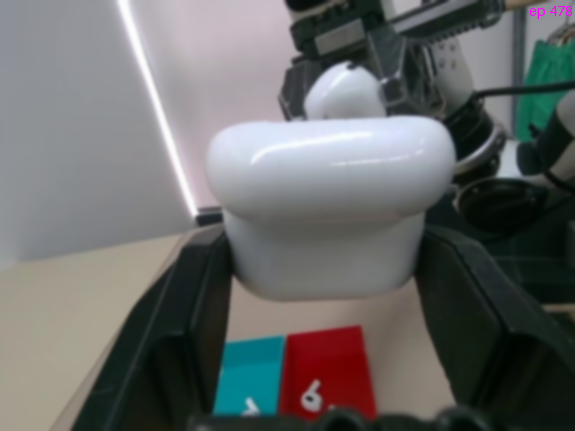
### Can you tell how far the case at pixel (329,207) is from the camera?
2.9in

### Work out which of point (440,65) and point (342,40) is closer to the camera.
Point (342,40)

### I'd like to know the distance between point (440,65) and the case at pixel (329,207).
8.1in

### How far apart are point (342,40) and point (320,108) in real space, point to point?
2.1in

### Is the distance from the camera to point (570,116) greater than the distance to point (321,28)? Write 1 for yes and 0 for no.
1

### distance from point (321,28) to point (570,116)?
9.2in

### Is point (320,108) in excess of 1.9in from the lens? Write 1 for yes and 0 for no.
1

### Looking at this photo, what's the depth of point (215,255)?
3.2in

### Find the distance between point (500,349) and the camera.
2.4in

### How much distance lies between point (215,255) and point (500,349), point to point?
2.3in

